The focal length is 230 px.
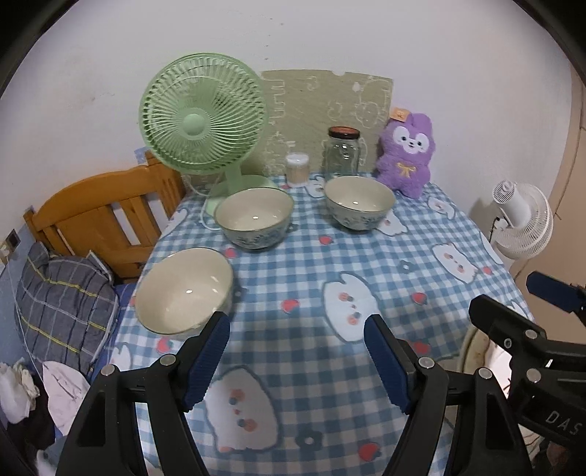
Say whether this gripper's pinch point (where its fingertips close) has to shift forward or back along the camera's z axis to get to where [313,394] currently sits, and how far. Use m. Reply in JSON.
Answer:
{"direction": "forward", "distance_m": 0.078}

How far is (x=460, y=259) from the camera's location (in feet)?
1.107

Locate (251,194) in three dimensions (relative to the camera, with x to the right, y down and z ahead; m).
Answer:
(-0.077, -0.109, 0.381)

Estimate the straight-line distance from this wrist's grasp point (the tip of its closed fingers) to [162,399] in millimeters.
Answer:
90

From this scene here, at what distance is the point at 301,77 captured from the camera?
39.0cm

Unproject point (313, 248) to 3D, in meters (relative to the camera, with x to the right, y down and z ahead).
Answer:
(0.029, -0.013, 0.369)

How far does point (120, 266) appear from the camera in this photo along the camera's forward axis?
711mm

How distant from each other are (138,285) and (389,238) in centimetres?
45.1

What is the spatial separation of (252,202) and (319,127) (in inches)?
10.88

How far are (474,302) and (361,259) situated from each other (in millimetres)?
252

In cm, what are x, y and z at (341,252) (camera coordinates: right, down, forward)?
(7.5, -0.7, 36.0)

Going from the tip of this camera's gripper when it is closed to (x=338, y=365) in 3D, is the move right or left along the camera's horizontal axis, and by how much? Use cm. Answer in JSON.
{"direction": "right", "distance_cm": 4.9}

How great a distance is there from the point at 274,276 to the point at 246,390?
167 mm

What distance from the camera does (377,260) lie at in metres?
0.341

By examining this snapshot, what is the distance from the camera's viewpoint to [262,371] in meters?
0.229

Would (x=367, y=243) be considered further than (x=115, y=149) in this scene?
No

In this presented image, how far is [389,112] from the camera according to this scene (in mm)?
449

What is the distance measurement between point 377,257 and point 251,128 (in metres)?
0.283

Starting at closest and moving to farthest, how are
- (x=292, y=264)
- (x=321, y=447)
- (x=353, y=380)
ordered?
(x=321, y=447) < (x=353, y=380) < (x=292, y=264)

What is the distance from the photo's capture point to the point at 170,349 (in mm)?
241

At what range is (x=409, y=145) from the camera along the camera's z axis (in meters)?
0.426

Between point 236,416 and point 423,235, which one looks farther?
point 423,235

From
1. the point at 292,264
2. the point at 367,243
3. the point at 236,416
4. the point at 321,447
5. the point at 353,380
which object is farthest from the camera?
the point at 367,243

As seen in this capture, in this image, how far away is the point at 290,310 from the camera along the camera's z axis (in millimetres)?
286

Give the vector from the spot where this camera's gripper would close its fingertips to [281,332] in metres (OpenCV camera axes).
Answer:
(-0.016, 0.058, 0.133)

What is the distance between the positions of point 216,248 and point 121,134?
46.2cm

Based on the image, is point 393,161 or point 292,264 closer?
point 292,264
